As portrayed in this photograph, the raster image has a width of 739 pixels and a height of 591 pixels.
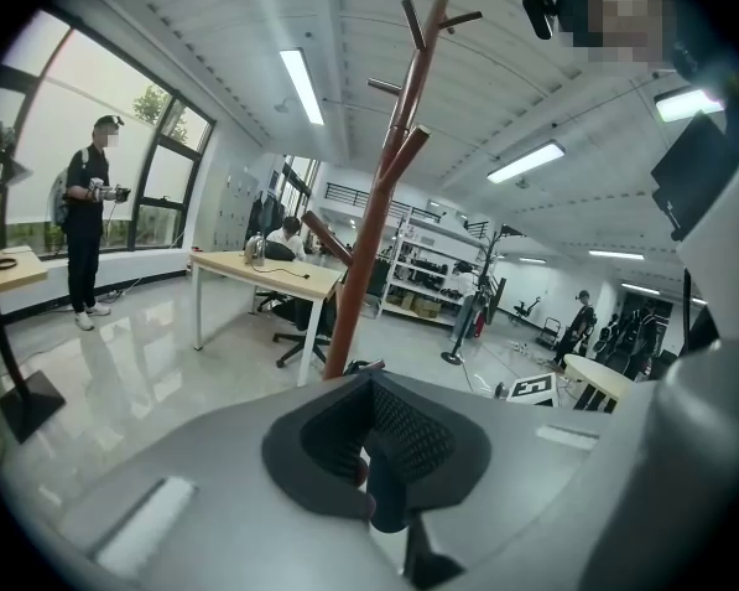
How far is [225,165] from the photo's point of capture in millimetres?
1954

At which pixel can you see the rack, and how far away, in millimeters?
(378, 229), 240 millimeters

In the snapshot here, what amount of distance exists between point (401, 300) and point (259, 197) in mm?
3697

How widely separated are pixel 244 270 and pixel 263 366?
0.758 meters

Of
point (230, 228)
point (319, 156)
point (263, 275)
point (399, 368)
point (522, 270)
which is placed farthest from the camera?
point (522, 270)

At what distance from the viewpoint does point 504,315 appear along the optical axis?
5615 millimetres

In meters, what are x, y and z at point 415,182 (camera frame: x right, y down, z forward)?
(0.930, -2.257, 3.337)

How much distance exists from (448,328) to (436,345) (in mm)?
1063

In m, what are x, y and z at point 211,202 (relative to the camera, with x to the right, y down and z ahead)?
(-2.352, -1.344, 2.077)

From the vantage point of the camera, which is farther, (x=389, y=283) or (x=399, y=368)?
(x=389, y=283)

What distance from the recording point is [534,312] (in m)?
4.739

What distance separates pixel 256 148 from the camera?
8.991ft

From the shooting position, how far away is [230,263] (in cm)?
106.5

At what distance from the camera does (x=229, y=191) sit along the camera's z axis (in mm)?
2184

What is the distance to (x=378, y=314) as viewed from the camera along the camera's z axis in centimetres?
315.6

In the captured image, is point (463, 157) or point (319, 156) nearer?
point (463, 157)

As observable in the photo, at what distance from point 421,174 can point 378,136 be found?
1.262m

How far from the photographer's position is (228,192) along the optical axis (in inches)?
85.15
